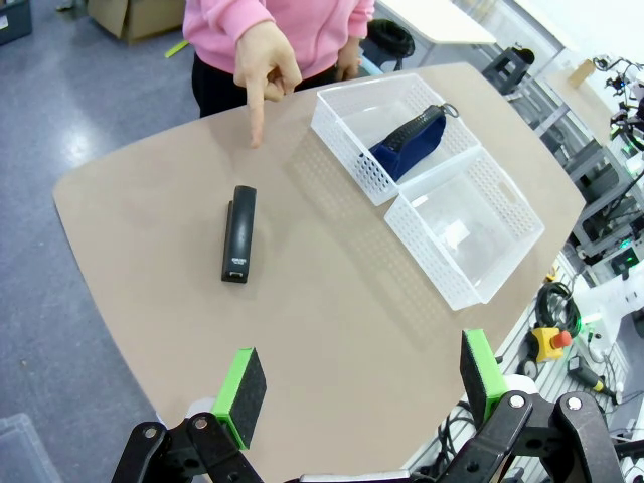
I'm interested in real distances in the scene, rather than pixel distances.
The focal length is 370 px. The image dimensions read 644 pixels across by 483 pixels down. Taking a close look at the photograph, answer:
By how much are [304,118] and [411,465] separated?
651mm

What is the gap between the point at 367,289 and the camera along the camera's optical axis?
1.713 ft

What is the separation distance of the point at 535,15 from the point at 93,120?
3.379 meters

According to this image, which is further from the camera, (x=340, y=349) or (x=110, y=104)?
(x=110, y=104)

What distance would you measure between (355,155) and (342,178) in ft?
0.159

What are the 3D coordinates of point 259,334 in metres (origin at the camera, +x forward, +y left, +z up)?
(0.437, 0.079, -0.108)

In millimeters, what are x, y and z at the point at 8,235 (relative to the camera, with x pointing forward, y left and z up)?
(1106, 1299, 45)

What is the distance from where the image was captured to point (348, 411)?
1.415ft

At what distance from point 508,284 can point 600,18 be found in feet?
11.168

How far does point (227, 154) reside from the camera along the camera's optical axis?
540mm

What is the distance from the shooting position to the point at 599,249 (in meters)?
2.083

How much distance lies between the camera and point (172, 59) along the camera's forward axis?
183.1cm

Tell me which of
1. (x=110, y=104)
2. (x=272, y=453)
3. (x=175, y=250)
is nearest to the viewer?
(x=272, y=453)

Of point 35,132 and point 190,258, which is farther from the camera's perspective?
point 35,132

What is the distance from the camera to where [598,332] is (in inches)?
31.23

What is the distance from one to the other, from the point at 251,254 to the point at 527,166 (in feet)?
2.580

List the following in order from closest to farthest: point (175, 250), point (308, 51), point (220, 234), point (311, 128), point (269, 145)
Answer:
point (175, 250), point (220, 234), point (269, 145), point (311, 128), point (308, 51)

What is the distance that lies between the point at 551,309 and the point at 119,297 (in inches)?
38.05

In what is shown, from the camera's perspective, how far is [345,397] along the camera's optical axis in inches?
17.25

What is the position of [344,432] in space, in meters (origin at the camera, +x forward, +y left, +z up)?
(0.417, -0.027, -0.232)

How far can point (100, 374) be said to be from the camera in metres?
1.053

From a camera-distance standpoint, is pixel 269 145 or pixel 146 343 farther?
pixel 269 145

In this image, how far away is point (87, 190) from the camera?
1.415 ft
